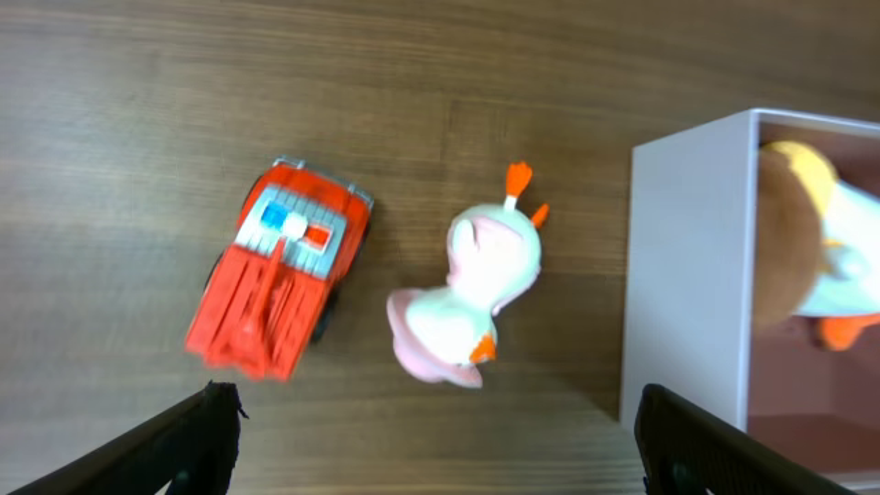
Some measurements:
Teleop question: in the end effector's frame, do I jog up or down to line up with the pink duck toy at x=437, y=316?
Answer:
down
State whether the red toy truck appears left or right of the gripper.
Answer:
left
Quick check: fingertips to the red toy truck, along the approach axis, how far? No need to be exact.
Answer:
0.09 meters
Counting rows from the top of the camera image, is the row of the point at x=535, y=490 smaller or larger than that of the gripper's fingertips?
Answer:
larger
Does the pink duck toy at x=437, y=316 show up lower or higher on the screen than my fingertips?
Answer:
higher
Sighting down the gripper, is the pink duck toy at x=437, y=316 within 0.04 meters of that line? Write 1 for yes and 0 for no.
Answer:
0
